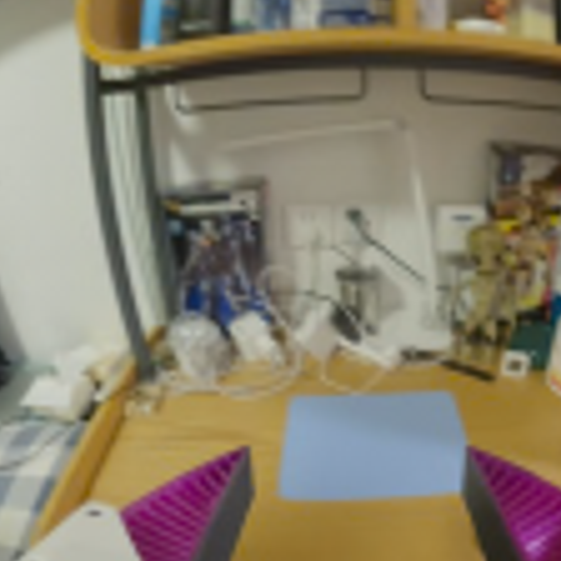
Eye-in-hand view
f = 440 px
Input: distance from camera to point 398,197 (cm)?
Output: 80.3 cm.
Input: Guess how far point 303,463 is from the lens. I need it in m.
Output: 0.577 m.
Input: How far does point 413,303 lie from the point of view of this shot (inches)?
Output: 35.0 in.
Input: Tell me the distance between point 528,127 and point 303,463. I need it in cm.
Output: 71.3 cm.
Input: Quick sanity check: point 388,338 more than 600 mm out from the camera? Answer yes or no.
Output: Yes.
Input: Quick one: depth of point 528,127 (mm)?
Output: 700 mm.
